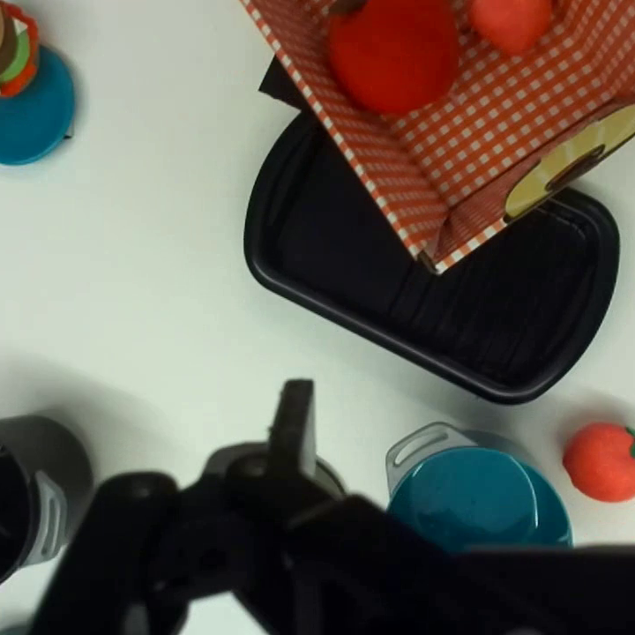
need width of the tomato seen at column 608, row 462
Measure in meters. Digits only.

0.041

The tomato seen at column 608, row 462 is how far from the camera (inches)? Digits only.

16.3

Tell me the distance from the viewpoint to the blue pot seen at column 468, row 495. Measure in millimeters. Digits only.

406

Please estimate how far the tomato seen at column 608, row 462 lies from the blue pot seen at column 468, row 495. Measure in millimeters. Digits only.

93

